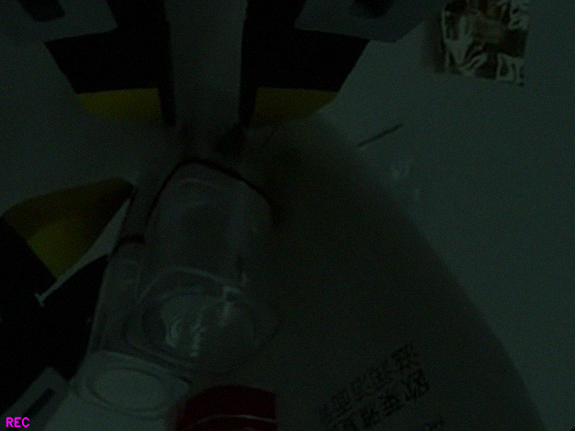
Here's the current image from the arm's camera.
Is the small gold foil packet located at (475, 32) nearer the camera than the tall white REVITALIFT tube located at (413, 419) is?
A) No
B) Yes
A
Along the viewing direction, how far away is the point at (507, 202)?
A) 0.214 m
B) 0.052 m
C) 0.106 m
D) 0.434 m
A
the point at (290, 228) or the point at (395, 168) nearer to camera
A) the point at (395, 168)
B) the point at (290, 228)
B
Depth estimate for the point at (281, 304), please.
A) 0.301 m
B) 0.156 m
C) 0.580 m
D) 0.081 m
D
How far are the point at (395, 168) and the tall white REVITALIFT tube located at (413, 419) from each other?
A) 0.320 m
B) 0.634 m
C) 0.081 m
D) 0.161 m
D
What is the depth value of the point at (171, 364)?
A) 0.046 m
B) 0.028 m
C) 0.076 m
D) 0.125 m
C
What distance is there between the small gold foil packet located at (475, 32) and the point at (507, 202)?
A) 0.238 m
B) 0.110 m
B
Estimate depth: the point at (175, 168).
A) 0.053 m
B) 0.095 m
B
